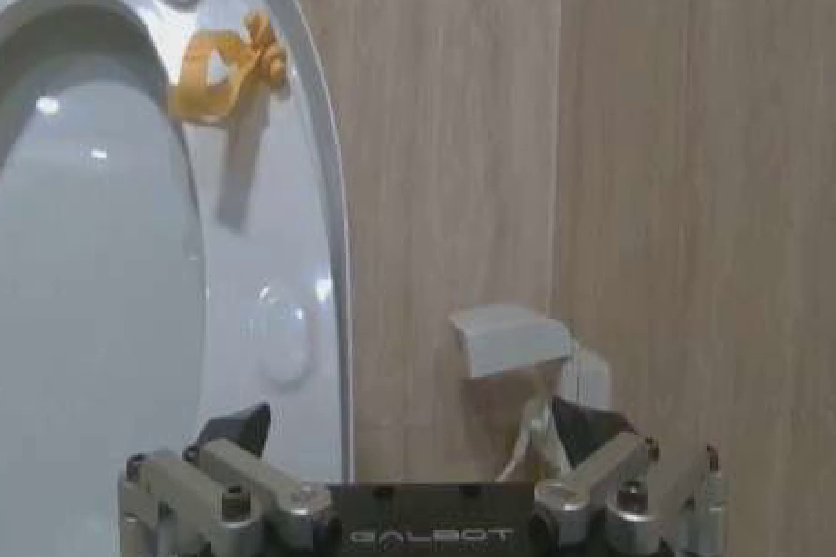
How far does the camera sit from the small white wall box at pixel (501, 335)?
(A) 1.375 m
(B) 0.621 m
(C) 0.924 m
B
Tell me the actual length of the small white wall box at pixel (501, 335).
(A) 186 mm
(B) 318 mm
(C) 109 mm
C
